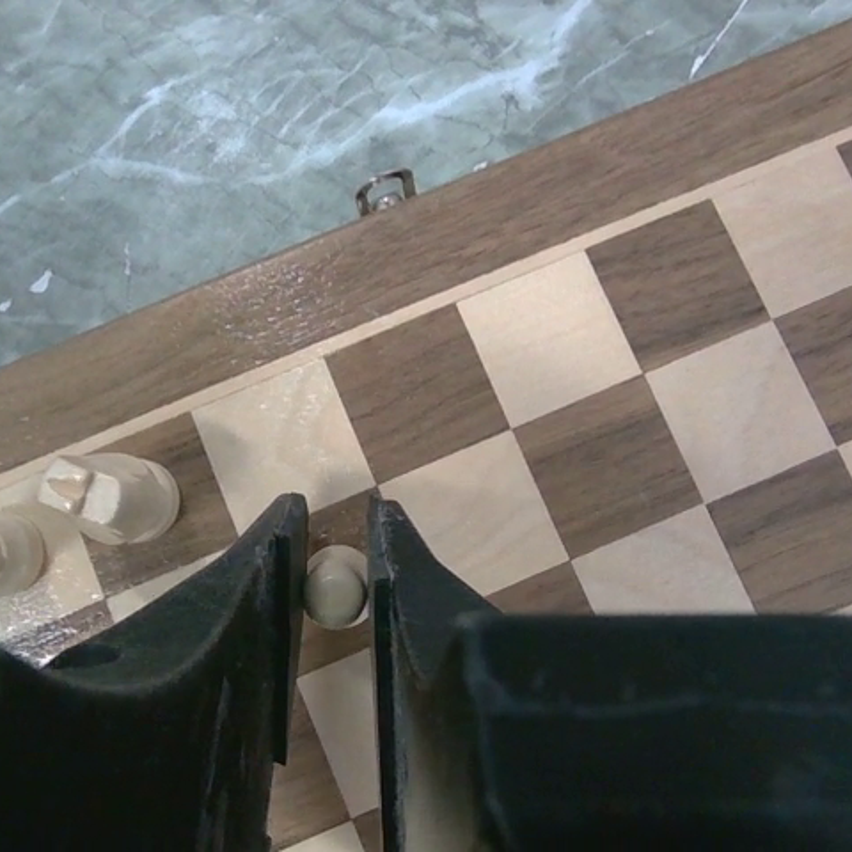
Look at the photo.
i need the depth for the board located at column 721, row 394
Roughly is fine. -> 163 millimetres from the camera.
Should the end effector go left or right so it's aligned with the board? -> right
